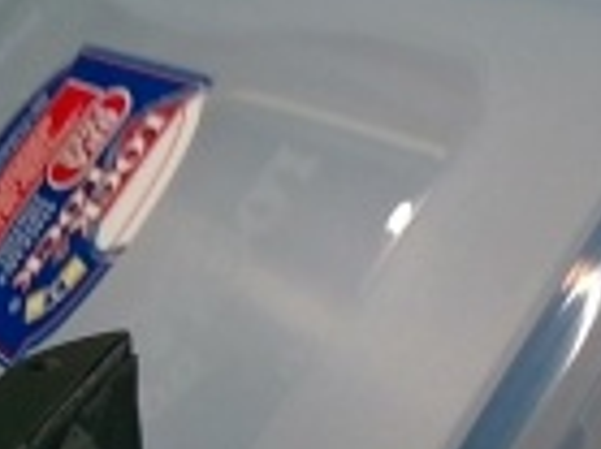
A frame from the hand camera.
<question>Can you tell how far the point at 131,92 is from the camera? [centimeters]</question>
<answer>16.1 centimeters</answer>
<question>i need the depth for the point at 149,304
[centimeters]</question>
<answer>13.7 centimeters</answer>
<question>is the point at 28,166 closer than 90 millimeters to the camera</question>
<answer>no</answer>
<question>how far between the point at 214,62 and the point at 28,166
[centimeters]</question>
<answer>3.8 centimeters</answer>
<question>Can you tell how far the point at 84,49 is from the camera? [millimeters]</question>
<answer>181 millimeters</answer>
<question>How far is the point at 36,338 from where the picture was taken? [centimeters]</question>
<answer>13.8 centimeters</answer>
